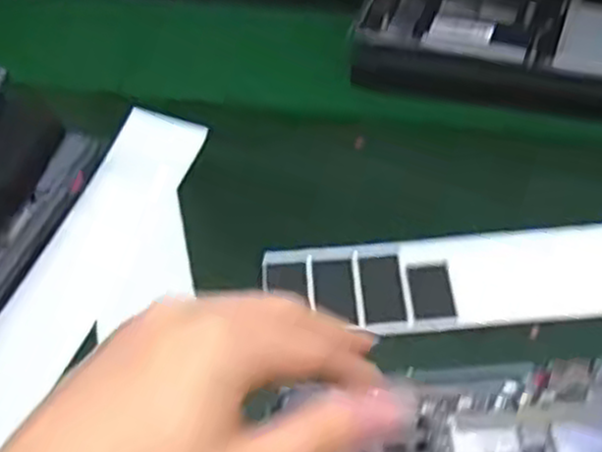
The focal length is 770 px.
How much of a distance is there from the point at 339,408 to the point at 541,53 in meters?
0.363

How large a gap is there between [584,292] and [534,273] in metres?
0.028

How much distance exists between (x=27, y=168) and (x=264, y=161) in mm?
148

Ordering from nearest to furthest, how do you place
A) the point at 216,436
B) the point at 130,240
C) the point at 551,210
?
the point at 216,436
the point at 551,210
the point at 130,240

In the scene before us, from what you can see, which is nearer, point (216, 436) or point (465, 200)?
point (216, 436)

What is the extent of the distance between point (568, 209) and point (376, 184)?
0.116 meters

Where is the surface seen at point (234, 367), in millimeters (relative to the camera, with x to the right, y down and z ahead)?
(-20, 43, 235)

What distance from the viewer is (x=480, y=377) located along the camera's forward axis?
36.9 centimetres

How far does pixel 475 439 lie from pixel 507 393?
0.093ft

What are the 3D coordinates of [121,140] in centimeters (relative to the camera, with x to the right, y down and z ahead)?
(-12.3, -5.9, 52.5)

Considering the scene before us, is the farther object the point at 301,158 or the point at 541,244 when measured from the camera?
the point at 301,158

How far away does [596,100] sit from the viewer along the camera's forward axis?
500 millimetres

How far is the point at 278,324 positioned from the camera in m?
0.256

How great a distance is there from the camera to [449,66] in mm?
532

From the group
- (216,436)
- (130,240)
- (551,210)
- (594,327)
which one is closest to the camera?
(216,436)

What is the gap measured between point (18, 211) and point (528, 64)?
1.132ft

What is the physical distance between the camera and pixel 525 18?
1.796ft

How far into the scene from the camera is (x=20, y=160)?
47.2 cm

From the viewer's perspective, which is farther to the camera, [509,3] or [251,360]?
[509,3]

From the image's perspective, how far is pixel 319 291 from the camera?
434 mm

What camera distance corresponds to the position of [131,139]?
0.529 metres

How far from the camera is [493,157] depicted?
0.486 m

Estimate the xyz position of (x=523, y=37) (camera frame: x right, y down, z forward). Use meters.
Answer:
(0.155, -0.131, 0.535)
